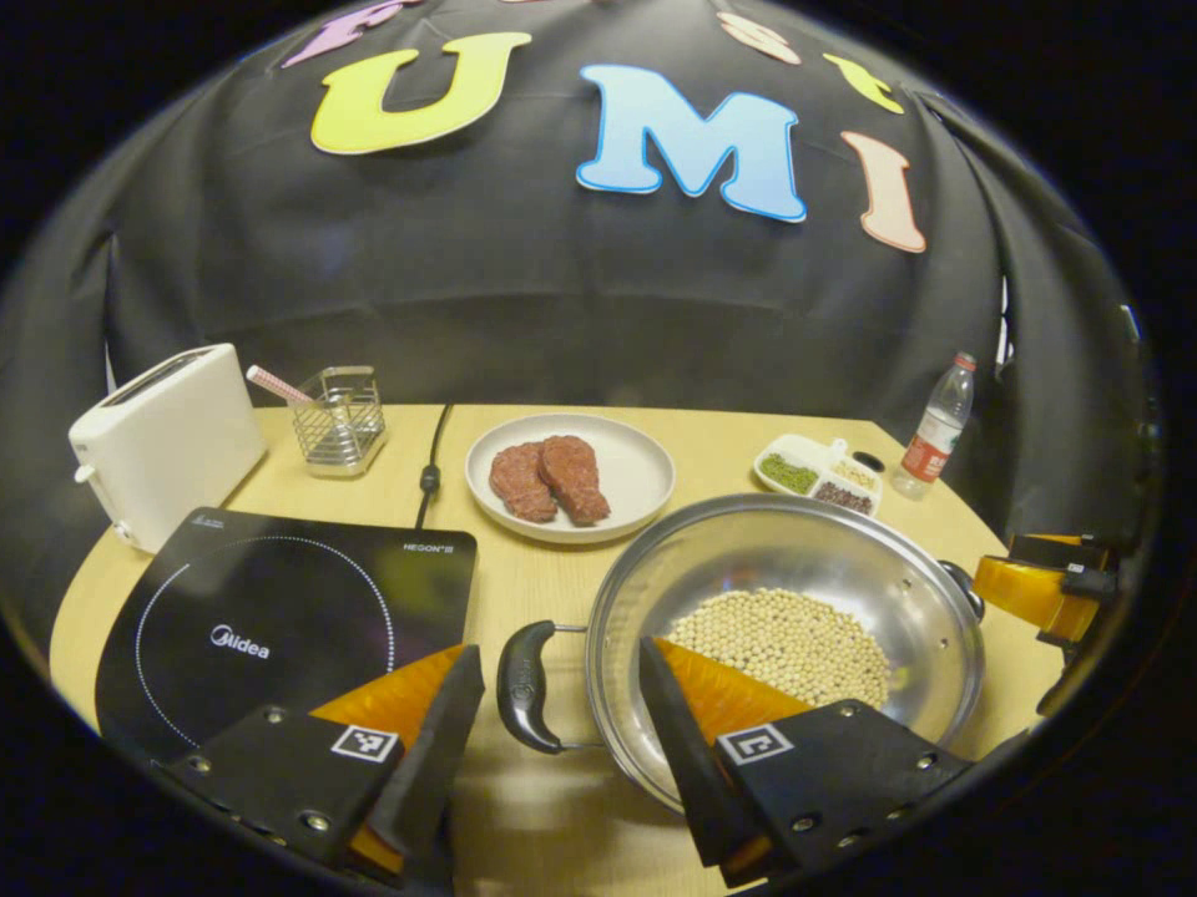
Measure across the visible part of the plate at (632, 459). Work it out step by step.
Real size ≈ 22.6 cm
Opposite edges: (465, 470), (674, 486)
Size in pixels = sqrt((674 - 465)^2 + (486 - 470)^2) = 210 px
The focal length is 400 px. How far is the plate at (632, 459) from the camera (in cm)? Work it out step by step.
Depth = focal length * real size / size in pixels = 400 * 22.6 / 210 = 43.0 cm
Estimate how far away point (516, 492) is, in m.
0.396
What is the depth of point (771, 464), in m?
0.459
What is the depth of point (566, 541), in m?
0.336
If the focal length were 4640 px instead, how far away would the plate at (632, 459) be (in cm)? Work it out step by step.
Depth = focal length * real size / size in pixels = 4640 * 22.6 / 210 = 499.4 cm
